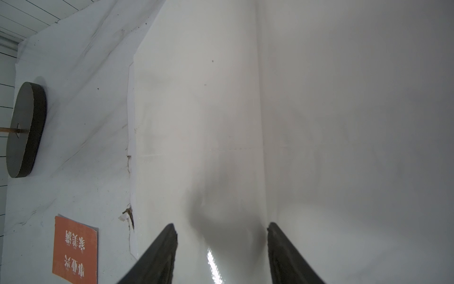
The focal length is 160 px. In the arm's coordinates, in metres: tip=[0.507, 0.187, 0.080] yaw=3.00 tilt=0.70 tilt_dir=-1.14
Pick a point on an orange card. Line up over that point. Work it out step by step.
Orange card: at (74, 265)
Spot straight below the gripper: (246, 208)
Offset right in the picture: about -0.310 m
Offset up in the picture: about -0.132 m
Picture right, in the arm's axes = (cos(yaw), sin(yaw)) = (cos(3.00), sin(3.00)) = (-0.990, 0.141)
Picture up, in the arm's axes = (-sin(yaw), cos(yaw)) = (-0.141, -0.990)
Move = offset right * picture right + offset up * picture up = -0.310 * (-0.990, 0.141) + (-0.132) * (-0.141, -0.990) = (0.326, 0.087) m
New position = tip + move = (0.507, 0.187) + (0.326, 0.087) = (0.833, 0.274) m
Length of the move = sqrt(0.326^2 + 0.087^2) = 0.337 m
Lined up already (within 0.02 m)? 0.337 >= 0.02, so no
